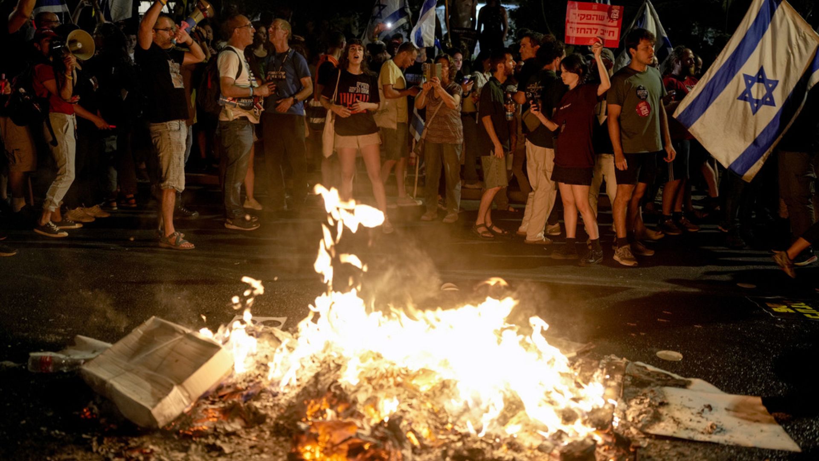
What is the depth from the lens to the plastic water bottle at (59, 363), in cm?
428.9
